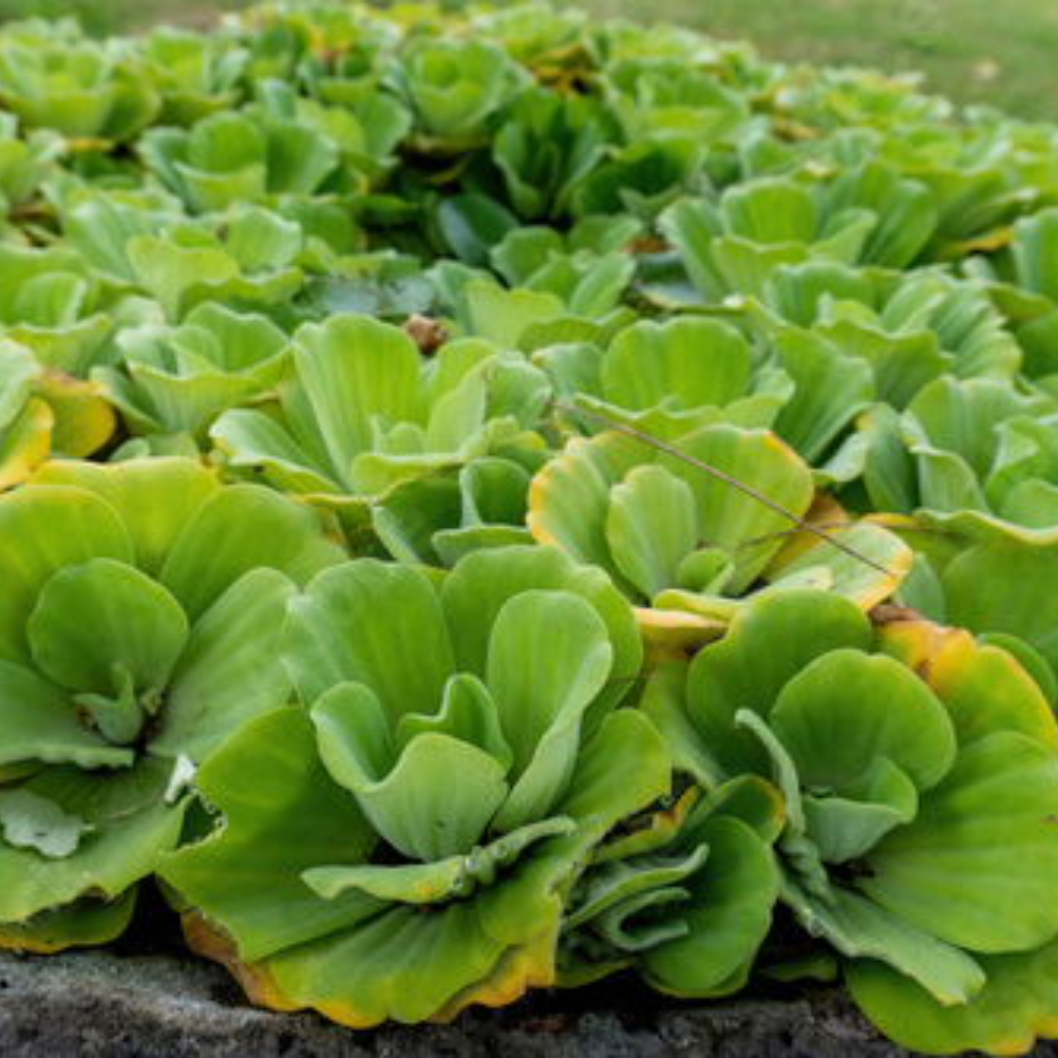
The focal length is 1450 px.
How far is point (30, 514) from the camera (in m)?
0.440
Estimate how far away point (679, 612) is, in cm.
43.0
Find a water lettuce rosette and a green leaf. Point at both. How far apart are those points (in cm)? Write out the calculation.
Water lettuce rosette: pixel (422, 790), depth ≈ 38.2 cm
Green leaf: pixel (274, 841), depth ≈ 40.8 cm
Gap across the image ≈ 4.7 cm
Depth gap = 40.8 − 38.2 = 2.6 cm
Distance = √(gap across the image² + depth gap²) = √(4.7² + 2.6²) = 5.4 cm
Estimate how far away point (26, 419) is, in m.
0.520
